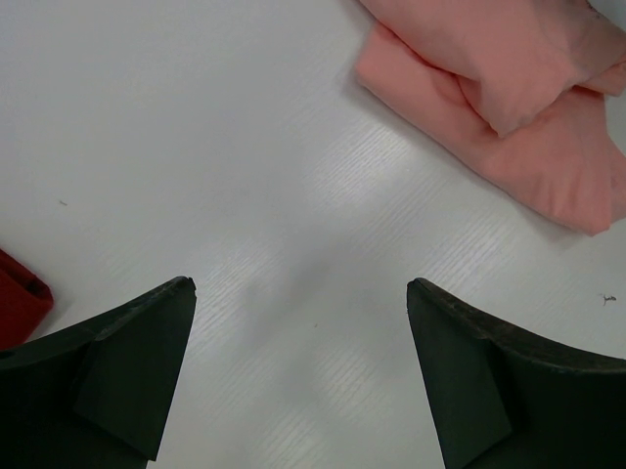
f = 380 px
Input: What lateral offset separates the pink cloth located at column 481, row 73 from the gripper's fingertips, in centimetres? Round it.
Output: Estimate: 13 cm right.
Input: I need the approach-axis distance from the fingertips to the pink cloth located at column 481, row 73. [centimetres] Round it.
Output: Looks like 20 cm.
